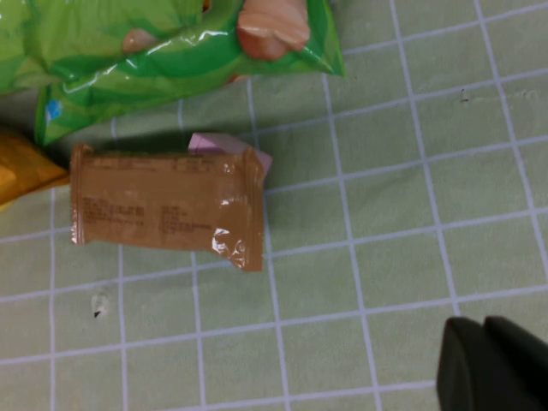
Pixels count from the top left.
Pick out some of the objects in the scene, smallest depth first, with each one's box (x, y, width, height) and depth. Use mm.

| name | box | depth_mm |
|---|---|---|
| brown snack wrapper | [71, 145, 193, 126] | 265 |
| green plastic snack bag | [0, 0, 203, 93] | 281 |
| pink eraser | [188, 133, 84, 43] | 284 |
| green plastic snack bag | [36, 0, 308, 146] | 287 |
| orange snack wrapper | [0, 131, 69, 80] | 310 |

